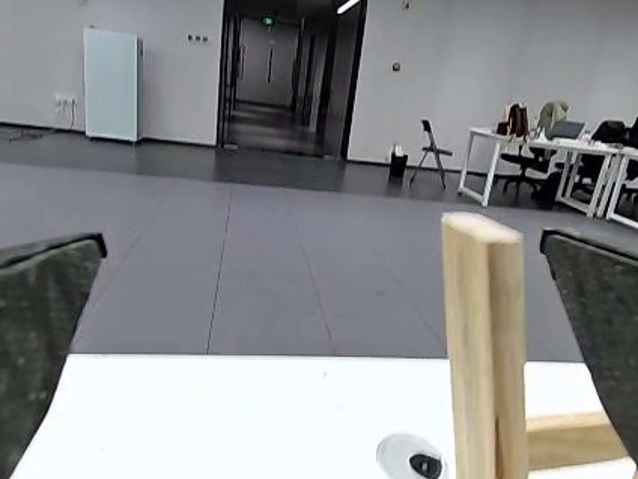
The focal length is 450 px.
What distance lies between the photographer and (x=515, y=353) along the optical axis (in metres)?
0.17

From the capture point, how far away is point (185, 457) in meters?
0.38

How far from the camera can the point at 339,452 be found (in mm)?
393

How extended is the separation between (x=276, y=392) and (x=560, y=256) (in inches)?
16.10

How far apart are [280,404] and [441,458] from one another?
6.13 inches

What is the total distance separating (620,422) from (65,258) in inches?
4.03

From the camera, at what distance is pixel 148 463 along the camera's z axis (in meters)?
0.37

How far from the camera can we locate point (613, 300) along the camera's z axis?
7.1 centimetres

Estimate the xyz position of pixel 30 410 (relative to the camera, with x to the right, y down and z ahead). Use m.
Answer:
(-0.048, 0.028, 0.080)

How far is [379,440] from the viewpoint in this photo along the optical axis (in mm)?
411

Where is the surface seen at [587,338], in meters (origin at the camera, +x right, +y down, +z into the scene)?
(0.049, 0.018, 0.080)

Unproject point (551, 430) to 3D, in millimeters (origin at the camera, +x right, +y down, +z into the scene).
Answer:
(99, 81, 188)

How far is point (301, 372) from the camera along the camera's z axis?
1.612ft

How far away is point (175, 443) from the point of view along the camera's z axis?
1.276 feet

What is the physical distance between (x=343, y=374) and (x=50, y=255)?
441 millimetres

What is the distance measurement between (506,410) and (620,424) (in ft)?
0.37

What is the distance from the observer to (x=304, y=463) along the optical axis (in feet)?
1.25
